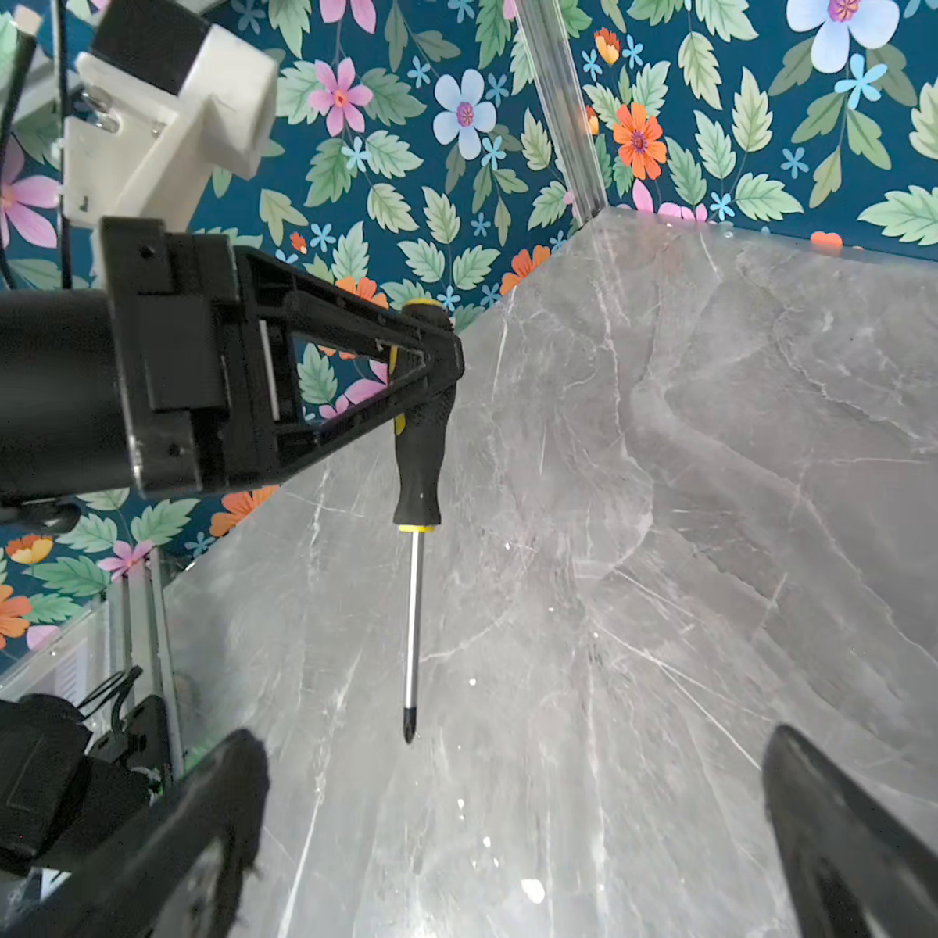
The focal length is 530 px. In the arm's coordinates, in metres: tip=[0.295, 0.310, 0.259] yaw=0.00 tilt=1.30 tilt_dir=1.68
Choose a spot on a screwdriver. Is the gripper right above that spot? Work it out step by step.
Screwdriver: pixel (424, 421)
Going straight down, the gripper lands at: (696, 932)
Offset right in the image ≈ -0.040 m
Offset up in the image ≈ 0.125 m
Image right, in the arm's axes = (cos(yaw), sin(yaw)) = (cos(0.00), sin(0.00)) = (1.000, 0.000)
Image up, in the arm's axes = (-sin(yaw), cos(yaw)) = (0.000, 1.000)
Move = offset right * image right + offset up * image up = -0.040 * (1.000, 0.000) + 0.125 * (0.000, 1.000) = (-0.040, 0.125) m
Target = tip + move = (0.295, 0.310) + (-0.040, 0.125) = (0.255, 0.435) m
Distance to move = sqrt((-0.040)^2 + 0.125^2) = 0.131 m
Lined up (within 0.02 m)? 0.131 >= 0.02, so no
